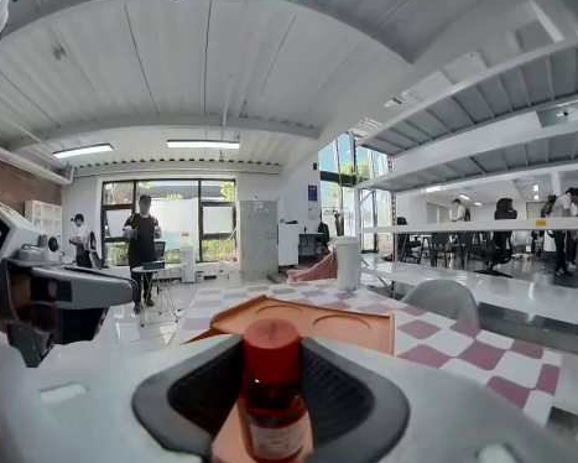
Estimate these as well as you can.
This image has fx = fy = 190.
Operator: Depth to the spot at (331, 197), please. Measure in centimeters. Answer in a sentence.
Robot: From the viewpoint of this photo, the spot at (331, 197) is 555.5 cm away.
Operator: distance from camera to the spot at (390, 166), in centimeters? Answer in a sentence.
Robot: From the viewpoint of this photo, the spot at (390, 166) is 198.7 cm away.
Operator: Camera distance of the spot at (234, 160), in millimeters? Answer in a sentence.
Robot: Looking through the camera, the spot at (234, 160) is about 4256 mm away.
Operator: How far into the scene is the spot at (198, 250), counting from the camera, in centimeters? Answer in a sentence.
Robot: The estimated depth of the spot at (198, 250) from the camera is 426.4 cm.
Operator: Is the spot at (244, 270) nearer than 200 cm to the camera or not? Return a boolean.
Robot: false
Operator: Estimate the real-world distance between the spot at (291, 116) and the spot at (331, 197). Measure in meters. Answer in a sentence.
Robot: The actual distance between the spot at (291, 116) and the spot at (331, 197) is close to 3.138 m.
